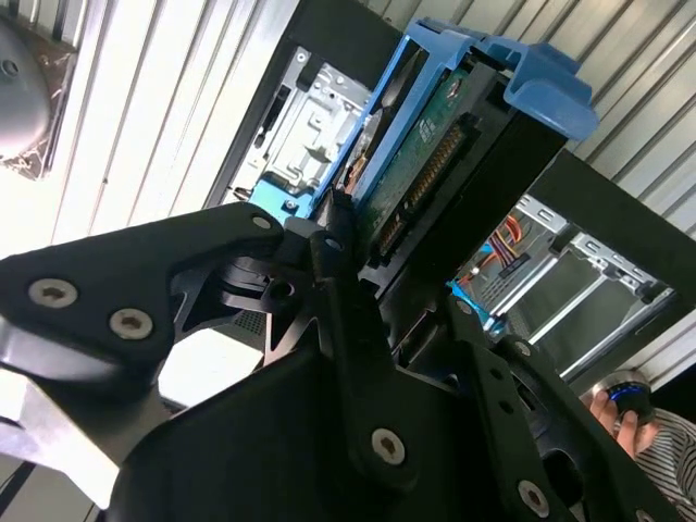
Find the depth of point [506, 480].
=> The camera is 6.7 centimeters from point [506, 480].
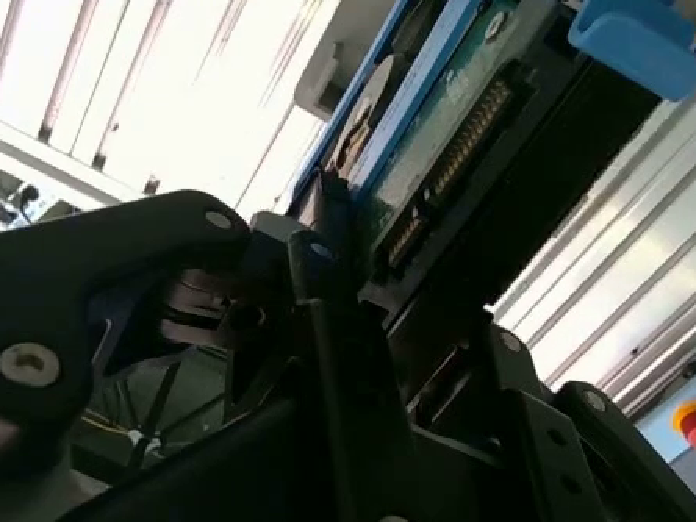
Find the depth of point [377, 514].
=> The camera is 6.6 centimeters from point [377, 514].
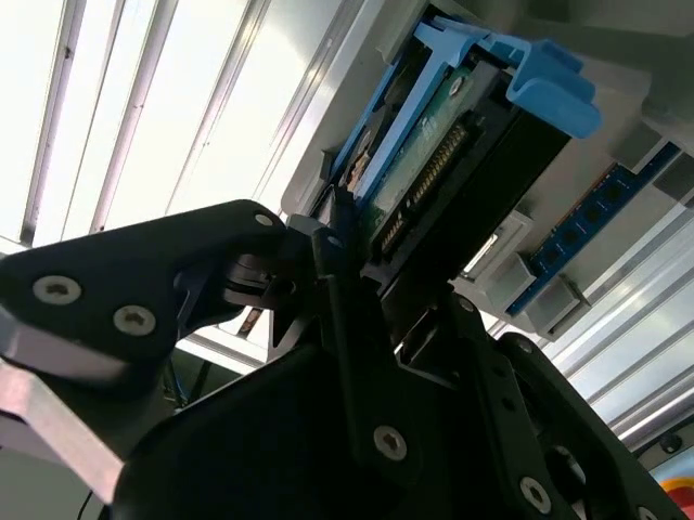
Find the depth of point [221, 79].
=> The camera is 23.3 centimeters from point [221, 79].
